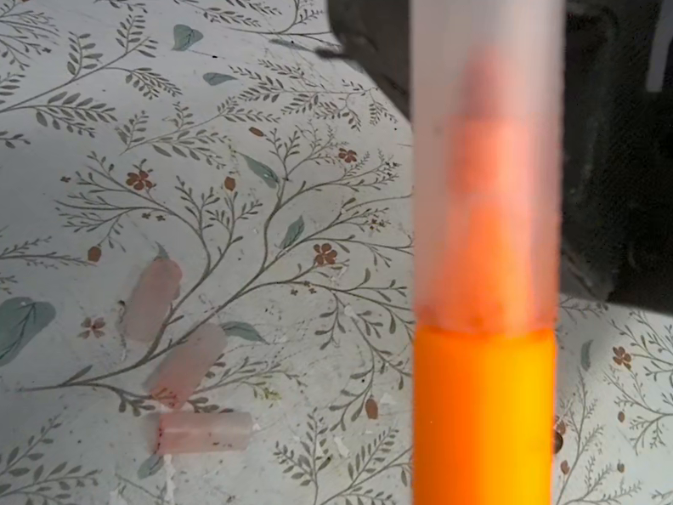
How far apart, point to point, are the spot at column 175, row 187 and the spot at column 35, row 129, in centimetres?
6.9 cm
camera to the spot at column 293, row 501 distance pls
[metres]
Its depth is about 0.268 m.
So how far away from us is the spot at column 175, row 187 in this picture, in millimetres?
It's about 343 mm away.
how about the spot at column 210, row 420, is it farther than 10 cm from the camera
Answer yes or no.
Yes.
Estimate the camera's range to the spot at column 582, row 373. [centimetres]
Looks like 37.3 cm.
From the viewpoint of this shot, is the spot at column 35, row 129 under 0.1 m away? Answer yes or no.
No.
